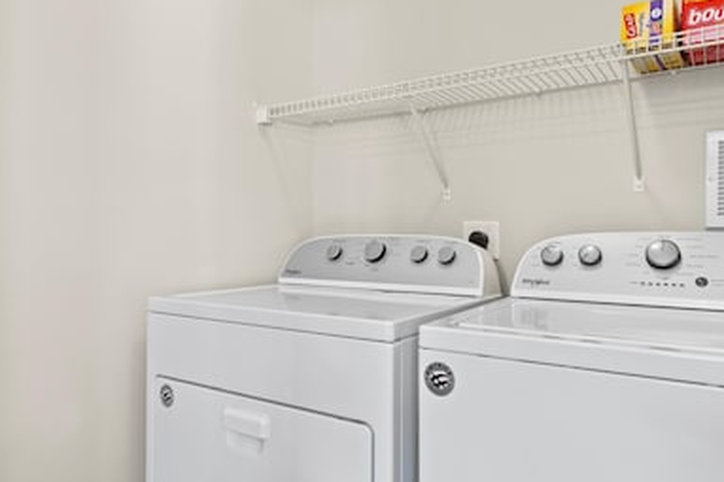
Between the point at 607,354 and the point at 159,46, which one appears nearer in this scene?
the point at 607,354

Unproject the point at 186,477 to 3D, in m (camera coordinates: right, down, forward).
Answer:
(-0.41, 0.55, 1.30)

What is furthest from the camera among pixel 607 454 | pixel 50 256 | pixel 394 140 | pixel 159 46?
pixel 394 140

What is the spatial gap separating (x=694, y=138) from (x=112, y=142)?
1.50 meters

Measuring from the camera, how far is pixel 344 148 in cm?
208

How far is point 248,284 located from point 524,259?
2.87 feet

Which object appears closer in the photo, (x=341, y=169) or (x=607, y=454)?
(x=607, y=454)

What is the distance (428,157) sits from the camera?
188cm

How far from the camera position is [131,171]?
1.50 m

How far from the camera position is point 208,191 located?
1.72 meters

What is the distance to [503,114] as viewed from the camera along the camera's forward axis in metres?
1.74

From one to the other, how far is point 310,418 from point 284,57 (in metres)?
1.37

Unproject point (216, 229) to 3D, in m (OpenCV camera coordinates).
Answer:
(-0.46, -0.04, 1.73)

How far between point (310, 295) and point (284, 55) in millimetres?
956

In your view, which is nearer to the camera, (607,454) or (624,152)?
(607,454)

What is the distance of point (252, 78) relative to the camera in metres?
1.87

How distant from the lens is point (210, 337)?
1248 mm

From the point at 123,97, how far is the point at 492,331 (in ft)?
3.76

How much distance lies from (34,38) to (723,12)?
5.06ft

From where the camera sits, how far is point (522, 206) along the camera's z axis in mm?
1702

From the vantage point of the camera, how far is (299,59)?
207 centimetres

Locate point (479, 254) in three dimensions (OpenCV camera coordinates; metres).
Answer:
(0.31, 0.03, 1.49)

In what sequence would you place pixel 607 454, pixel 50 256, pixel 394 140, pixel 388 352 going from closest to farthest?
pixel 607 454 < pixel 388 352 < pixel 50 256 < pixel 394 140
